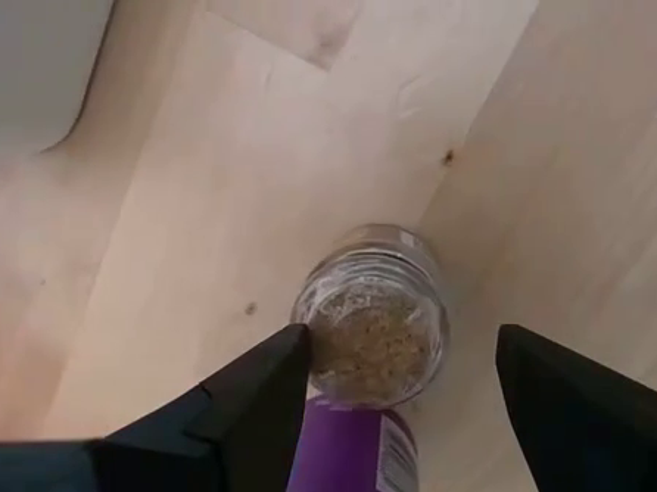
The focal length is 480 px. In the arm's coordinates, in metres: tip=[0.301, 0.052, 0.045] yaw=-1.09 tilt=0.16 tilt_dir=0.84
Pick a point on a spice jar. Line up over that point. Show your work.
Spice jar: at (370, 307)
Where the gripper would land: (400, 352)
Error right in the picture ≈ -0.007 m
Error up in the picture ≈ 0.010 m
Picture right, in the arm's axes = (cos(yaw), sin(yaw)) = (cos(-1.09), sin(-1.09)) = (0.462, -0.887)
Picture up, in the arm's axes = (-sin(yaw), cos(yaw)) = (0.887, 0.462)
Move = error right · picture right + error up · picture up = -0.007 · (0.462, -0.887) + 0.010 · (0.887, 0.462) = (0.006, 0.011) m
Target = tip + move = (0.301, 0.052) + (0.006, 0.011) = (0.307, 0.063) m
Distance to move = √(0.006² + 0.011²) = 0.013 m
Lined up before moving (within 0.02 m)? 0.013 < 0.02, so yes
